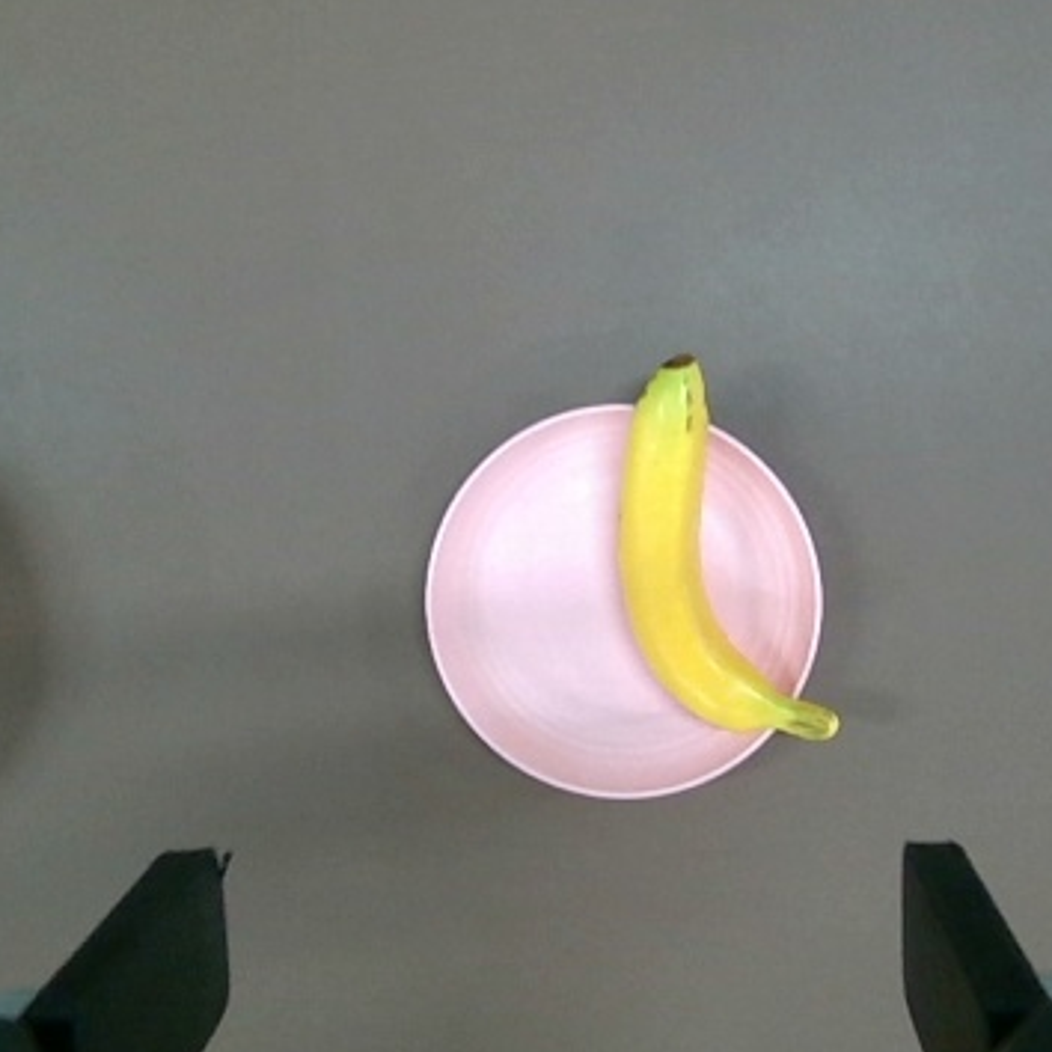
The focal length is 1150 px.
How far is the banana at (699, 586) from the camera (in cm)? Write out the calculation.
Actual size ~ 16.6 cm
Edge pixels: (633, 413), (755, 729)
Size in pixels = sqrt((755 - 633)**2 + (729 - 413)**2) = 339 px
Distance from the camera = focal length * actual size / size in pixels = 1150 * 16.6 / 339 = 56.3 cm
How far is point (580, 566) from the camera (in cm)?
59.4
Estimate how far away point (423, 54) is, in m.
0.591
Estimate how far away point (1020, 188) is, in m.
0.584
